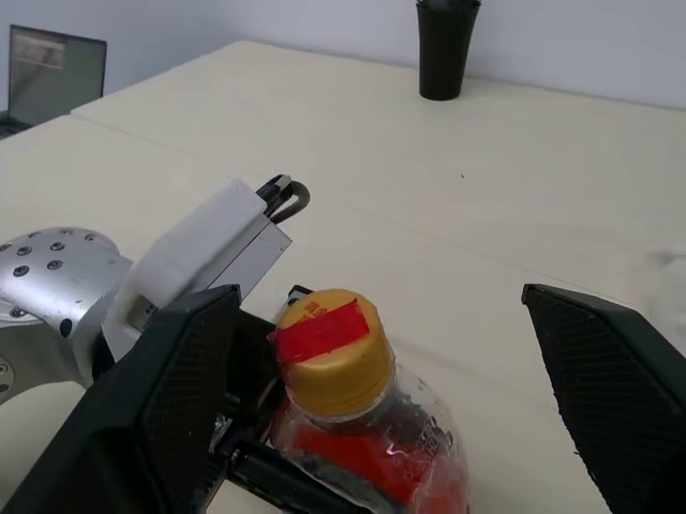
Q1. Judging from the image, how far is the drink at (x=376, y=456) from the spot at pixel (x=83, y=336)? Tell me briefly.
A1. Straight line: 12.9 centimeters.

Q2. Tell me the distance from the camera to the yellow cap at (x=330, y=350). Answer in a sentence.
A2. I'd say 10.1 centimeters.

Q3. Tell me the distance from the camera to the spot at pixel (x=563, y=235). Answer in a sentence.
A3. It's about 37.8 centimeters away.

Q4. Quick one: depth of the drink at (x=376, y=456)? Tell me briefly.
A4. 11.8 centimeters from the camera.

Q5. Is the separation between the spot at pixel (x=83, y=336) and the camera under 8.7 centimeters?
A5. No

Q6. The spot at pixel (x=60, y=284) or the spot at pixel (x=128, y=323): which one is nearer the camera? Tell me briefly.
A6. the spot at pixel (x=128, y=323)

Q7. Taking depth into account, what's the distance between the spot at pixel (x=60, y=284) and the yellow cap at (x=330, y=350)? Tell me briefly.
A7. Around 14.1 centimeters, point to point.

